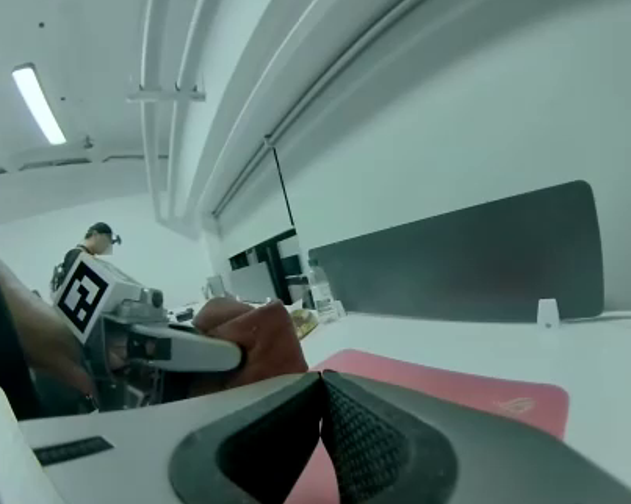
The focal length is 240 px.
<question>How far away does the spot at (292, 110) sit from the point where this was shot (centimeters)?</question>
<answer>123 cm from the camera.</answer>
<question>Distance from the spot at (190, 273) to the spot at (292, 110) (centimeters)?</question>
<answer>Just about 268 cm.</answer>
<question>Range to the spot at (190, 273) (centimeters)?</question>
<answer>It's about 308 cm away.</answer>
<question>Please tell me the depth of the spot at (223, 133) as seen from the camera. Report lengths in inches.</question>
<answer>63 in or so.</answer>
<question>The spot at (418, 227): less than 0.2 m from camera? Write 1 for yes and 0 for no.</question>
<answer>0</answer>
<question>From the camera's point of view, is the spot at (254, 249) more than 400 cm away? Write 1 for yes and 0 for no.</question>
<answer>0</answer>
